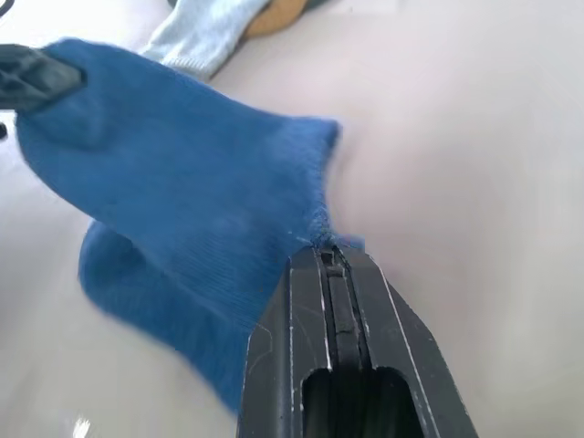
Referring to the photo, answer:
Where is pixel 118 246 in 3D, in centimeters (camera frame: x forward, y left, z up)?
(17.7, 8.3, -1.4)

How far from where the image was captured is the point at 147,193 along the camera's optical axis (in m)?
0.153

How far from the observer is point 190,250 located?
128 mm

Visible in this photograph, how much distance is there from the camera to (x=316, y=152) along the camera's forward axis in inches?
5.24

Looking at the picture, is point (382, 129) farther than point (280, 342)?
Yes

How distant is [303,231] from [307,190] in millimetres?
18

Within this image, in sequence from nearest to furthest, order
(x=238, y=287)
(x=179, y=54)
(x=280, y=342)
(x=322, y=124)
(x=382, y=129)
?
(x=280, y=342) → (x=238, y=287) → (x=322, y=124) → (x=382, y=129) → (x=179, y=54)

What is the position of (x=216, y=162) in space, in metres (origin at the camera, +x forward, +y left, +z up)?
(0.153, 0.029, 0.024)

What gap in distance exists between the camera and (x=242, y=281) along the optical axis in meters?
0.116

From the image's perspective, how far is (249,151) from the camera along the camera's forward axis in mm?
150

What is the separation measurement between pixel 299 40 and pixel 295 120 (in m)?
0.145

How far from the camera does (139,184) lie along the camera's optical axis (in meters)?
0.155

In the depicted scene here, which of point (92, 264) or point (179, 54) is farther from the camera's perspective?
point (179, 54)

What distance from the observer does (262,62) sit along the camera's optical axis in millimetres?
269

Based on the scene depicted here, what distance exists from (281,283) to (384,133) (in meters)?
0.150

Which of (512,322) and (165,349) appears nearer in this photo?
(512,322)

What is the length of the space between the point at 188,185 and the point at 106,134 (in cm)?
5.0

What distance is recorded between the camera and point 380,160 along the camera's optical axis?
0.625 feet

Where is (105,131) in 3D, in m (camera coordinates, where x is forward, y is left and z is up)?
(0.163, 0.082, 0.040)

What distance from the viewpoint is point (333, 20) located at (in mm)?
263

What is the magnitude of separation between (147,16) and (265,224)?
346 millimetres

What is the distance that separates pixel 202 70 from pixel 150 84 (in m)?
0.129

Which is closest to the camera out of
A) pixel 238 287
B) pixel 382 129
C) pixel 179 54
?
pixel 238 287
